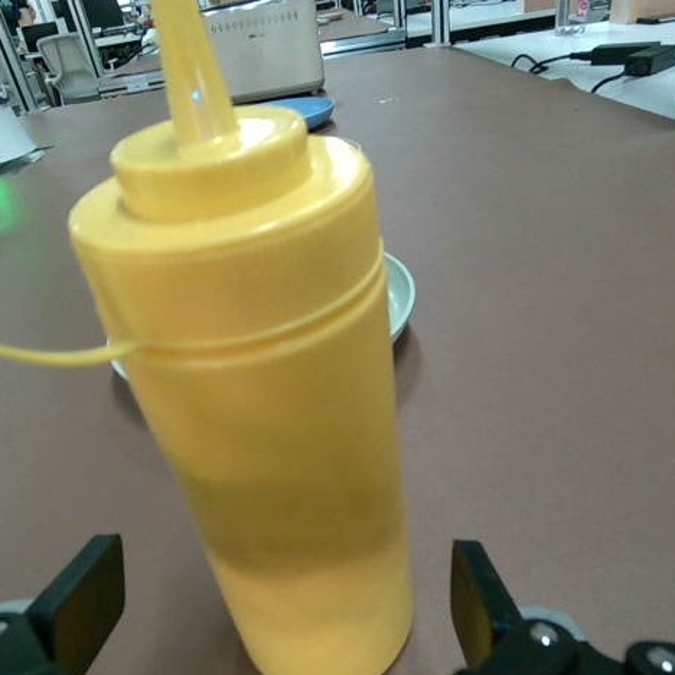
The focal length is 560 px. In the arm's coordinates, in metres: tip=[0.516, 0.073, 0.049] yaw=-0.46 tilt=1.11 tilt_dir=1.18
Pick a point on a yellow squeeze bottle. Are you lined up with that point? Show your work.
Yellow squeeze bottle: at (228, 245)
Going straight down, the gripper lands at: (292, 551)
Gap right in the image ≈ 0.010 m (measured in the arm's xy plane; from this camera angle, the point appears left of the landing spot)
Gap up in the image ≈ -0.020 m (measured in the arm's xy plane; from this camera angle, the point appears above the landing spot)
Image right, in the arm's axes = (cos(yaw), sin(yaw)) = (cos(-0.46), sin(-0.46)) = (0.896, -0.444)
Image up, in the arm's axes = (-sin(yaw), cos(yaw)) = (0.444, 0.896)
Move = gap right · image right + gap up · image up = 0.010 · (0.896, -0.444) + (-0.020) · (0.444, 0.896) = (0.000, -0.022) m
New position = tip + move = (0.516, 0.073) + (0.000, -0.022) = (0.516, 0.051) m
Length of the move = √(0.000² + (-0.022)²) = 0.022 m
Lined up (within 0.02 m)? 0.022 ≥ 0.02, so no
